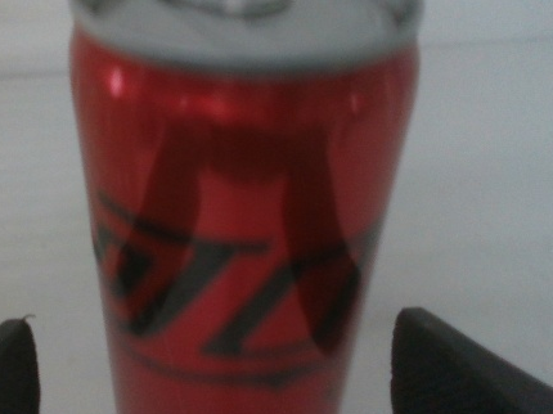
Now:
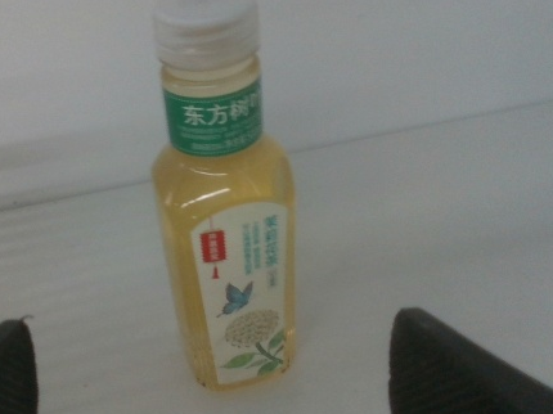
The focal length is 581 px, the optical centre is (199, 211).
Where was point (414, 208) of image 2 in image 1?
[441, 114]
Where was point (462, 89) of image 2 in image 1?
[497, 7]
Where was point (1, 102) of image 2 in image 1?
out of view
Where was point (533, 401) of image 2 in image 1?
on the gripper
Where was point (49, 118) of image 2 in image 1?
out of view
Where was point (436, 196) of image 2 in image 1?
[465, 105]
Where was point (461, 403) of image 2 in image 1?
on the gripper
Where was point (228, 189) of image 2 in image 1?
out of view
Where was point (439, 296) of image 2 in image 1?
[470, 191]
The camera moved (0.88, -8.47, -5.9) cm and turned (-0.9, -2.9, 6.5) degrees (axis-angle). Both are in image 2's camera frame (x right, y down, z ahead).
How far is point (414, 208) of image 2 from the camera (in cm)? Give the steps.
Same point in image 1: (441, 114)
Lens distortion: small
With the camera's turn undone = (441, 114) rotated by (0.9, 2.9, -6.5) degrees = (464, 73)
Parallax in y = 73 − 208 = -135 px
Pixels from centre = 73 − 211 = -138 px
Depth = (focal length × move down − pixels from centre × move ahead) / parallax = (581 × (-8.47) − (-138) × (-5.9)) / (-135) = (-4921.07 − 814.2) / (-135) = -5735.27 / (-135) = 42.5 cm
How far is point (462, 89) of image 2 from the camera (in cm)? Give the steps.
Same point in image 1: (497, 7)
Lens distortion: small
With the camera's turn undone = (497, 7) rotated by (0.9, 2.9, -6.5) degrees = (510, -44)
Parallax in y = -44 − 89 = -133 px
Pixels from centre = -44 − 211 = -255 px
Depth = (focal length × move down − pixels from centre × move ahead) / parallax = (581 × (-8.47) − (-255) × (-5.9)) / (-133) = (-4921.07 − 1504.5) / (-133) = -6425.57 / (-133) = 48.3 cm
